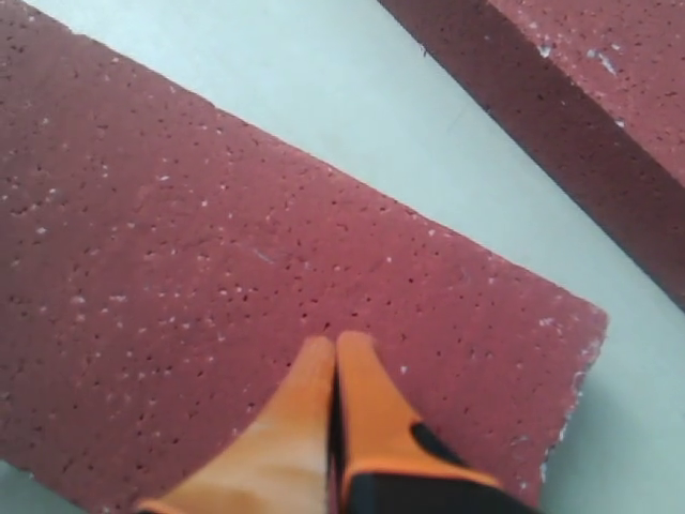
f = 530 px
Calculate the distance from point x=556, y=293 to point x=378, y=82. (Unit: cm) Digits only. 12.5
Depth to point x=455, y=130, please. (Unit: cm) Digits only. 23.5
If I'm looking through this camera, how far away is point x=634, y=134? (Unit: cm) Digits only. 18.4
